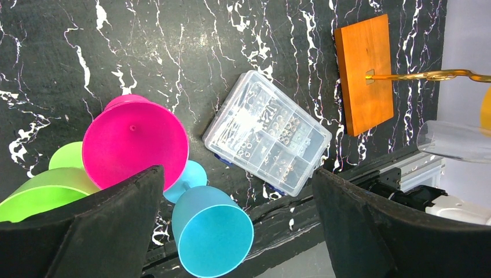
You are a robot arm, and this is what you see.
- Tell me: right or left, which direction moves the gripper toward the blue cup at <212, 224>?
- Left
- Centring the pink cup at <135, 139> horizontally in the frame: does it need to travel right or left?
- Right
- which way does the pink cup at <135, 139> move in the image to get to the blue cup at <212, 224>, up or down?
- Down
- After a forward step of 25cm, would the gripper's fingertips sit beyond the pink cup at <135, 139>?
- Yep
